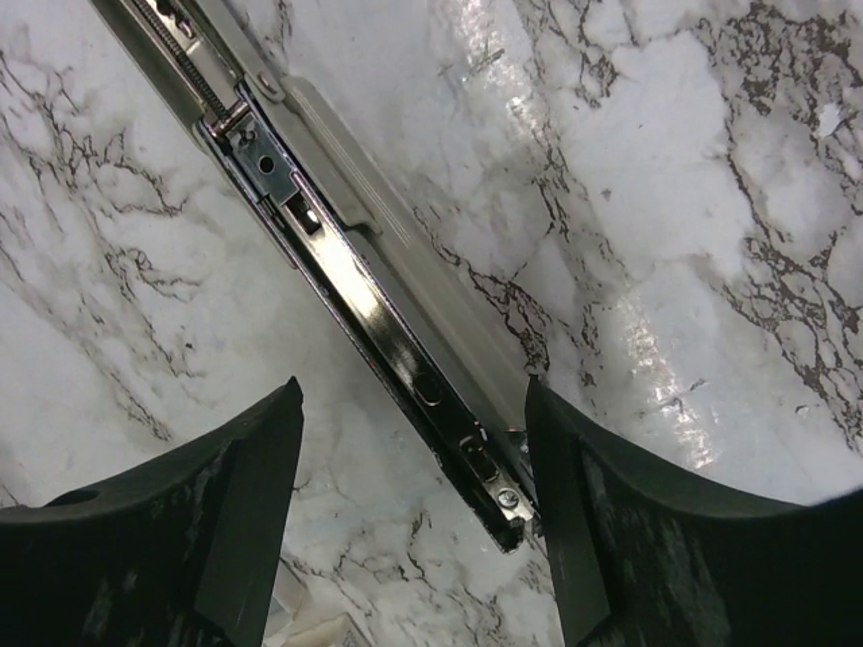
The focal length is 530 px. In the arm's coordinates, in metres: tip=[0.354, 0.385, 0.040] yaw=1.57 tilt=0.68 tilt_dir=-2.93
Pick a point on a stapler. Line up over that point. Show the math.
Stapler: at (283, 148)
Where the gripper would land: (413, 396)
Gap right in the picture ~ -0.030 m
Gap up in the picture ~ 0.067 m
Picture right, in the arm's axes = (cos(yaw), sin(yaw)) = (cos(1.57), sin(1.57)) = (0.001, 1.000)
Picture up, in the arm's axes = (-sin(yaw), cos(yaw)) = (-1.000, 0.001)
Move = gap right * picture right + gap up * picture up = -0.030 * (0.001, 1.000) + 0.067 * (-1.000, 0.001) = (-0.067, -0.030) m
Target = tip + move = (0.354, 0.385) + (-0.067, -0.030) = (0.287, 0.355) m
Distance to move = sqrt((-0.067)**2 + (-0.030)**2) = 0.073 m
Lined up before the move (within 0.02 m)? 0.073 >= 0.02, so no
